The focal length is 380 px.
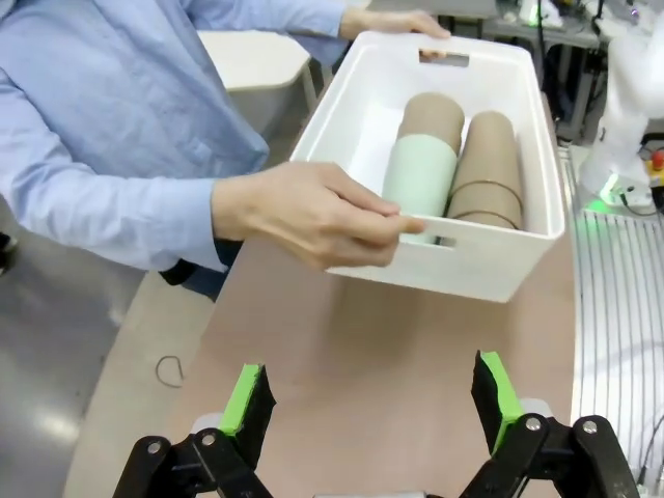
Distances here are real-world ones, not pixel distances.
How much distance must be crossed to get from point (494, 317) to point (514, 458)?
51.1cm

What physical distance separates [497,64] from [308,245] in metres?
0.403

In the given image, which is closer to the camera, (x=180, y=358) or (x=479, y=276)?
(x=479, y=276)

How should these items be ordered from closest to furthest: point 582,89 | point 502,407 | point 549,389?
point 502,407 < point 549,389 < point 582,89

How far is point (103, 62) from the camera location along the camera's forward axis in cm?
44.0

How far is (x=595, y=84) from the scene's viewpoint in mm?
1499

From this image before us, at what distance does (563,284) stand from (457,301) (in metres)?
0.192

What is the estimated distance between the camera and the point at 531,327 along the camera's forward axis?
0.518m

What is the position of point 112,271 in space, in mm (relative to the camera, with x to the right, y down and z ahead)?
(-1354, 99, 2039)

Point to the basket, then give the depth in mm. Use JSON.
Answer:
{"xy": [487, 264], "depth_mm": 332}

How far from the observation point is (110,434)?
4.712 feet

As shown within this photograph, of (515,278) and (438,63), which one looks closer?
(515,278)

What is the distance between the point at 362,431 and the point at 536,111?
0.473 m

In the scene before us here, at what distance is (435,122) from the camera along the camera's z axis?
1.409ft

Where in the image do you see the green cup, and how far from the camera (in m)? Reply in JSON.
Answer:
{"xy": [419, 176], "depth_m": 0.385}

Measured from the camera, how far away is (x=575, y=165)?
854mm

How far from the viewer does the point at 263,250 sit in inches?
27.29

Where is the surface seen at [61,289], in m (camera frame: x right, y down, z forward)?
(-1.799, 0.230, 2.034)

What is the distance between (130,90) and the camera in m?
0.498
